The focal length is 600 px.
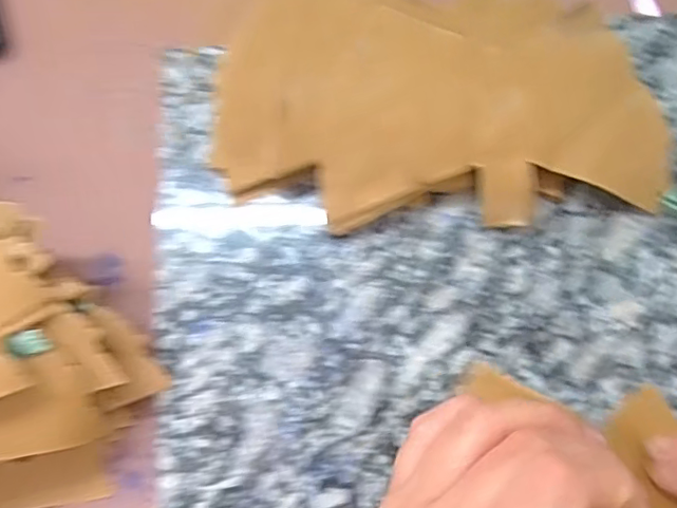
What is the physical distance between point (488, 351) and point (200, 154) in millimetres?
171

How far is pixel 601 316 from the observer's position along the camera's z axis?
269mm

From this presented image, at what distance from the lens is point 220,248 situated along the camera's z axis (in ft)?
0.96

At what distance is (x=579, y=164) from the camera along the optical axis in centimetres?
26.7

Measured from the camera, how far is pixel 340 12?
272 mm

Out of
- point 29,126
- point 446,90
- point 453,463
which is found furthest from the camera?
point 29,126

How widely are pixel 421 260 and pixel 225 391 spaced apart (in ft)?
0.35

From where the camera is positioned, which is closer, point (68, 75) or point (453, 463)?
point (453, 463)

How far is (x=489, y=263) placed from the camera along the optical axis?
0.28 metres

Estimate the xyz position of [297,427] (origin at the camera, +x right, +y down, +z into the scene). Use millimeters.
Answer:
(-17, 76, 269)

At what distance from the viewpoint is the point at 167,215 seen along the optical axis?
0.30 meters

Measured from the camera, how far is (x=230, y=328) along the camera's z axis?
11.17 inches

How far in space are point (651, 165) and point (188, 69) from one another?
0.783 feet

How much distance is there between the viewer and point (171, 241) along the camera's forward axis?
296 millimetres

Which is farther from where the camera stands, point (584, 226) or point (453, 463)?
point (584, 226)

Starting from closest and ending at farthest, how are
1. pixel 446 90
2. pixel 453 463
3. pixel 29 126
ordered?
pixel 453 463
pixel 446 90
pixel 29 126

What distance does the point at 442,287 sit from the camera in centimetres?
27.9

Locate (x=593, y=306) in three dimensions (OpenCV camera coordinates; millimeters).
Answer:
(120, 25, 271)

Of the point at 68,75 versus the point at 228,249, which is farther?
the point at 68,75

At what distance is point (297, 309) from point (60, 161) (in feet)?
0.50

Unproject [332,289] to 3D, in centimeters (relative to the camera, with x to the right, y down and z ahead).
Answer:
(-0.2, 1.7, 28.4)

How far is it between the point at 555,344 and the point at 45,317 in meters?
0.22

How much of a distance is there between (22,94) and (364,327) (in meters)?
0.23
